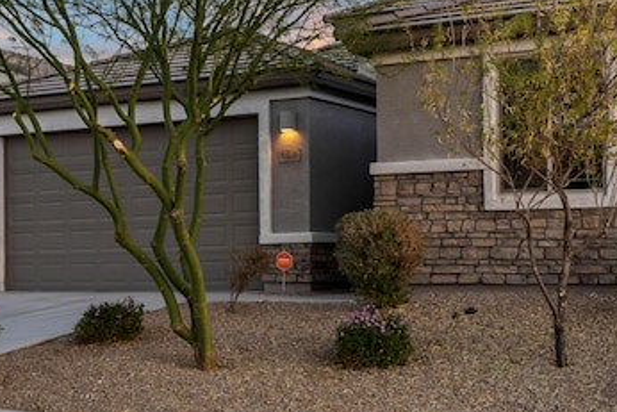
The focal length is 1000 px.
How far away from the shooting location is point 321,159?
15602 mm

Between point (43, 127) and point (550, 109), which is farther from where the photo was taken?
point (43, 127)

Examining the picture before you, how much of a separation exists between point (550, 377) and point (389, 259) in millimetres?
3498

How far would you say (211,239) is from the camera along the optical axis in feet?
53.6

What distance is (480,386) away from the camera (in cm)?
856

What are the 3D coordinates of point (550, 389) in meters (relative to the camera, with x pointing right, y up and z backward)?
(2.01, -1.53, -8.26)

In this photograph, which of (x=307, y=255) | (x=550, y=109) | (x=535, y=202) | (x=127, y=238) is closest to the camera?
(x=550, y=109)

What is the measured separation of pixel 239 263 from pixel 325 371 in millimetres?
4154

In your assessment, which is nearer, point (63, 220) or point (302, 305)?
point (302, 305)

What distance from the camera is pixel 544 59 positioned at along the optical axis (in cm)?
857

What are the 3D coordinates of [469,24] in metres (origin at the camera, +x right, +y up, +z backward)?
(2.04, 2.30, -12.55)

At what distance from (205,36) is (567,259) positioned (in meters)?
4.38

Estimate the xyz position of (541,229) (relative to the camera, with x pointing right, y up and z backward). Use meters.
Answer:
(3.02, -0.30, -12.87)

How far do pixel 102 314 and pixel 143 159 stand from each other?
585 centimetres

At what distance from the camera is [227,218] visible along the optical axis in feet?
53.1

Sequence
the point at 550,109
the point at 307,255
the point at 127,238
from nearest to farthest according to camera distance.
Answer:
the point at 550,109, the point at 127,238, the point at 307,255

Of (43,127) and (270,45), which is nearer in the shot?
(270,45)

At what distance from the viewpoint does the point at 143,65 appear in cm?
1033

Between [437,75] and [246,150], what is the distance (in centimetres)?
685

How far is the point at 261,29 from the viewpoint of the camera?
11.1 m

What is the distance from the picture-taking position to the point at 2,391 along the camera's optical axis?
9710mm

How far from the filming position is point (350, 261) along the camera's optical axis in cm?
1207

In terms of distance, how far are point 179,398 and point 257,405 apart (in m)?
0.81
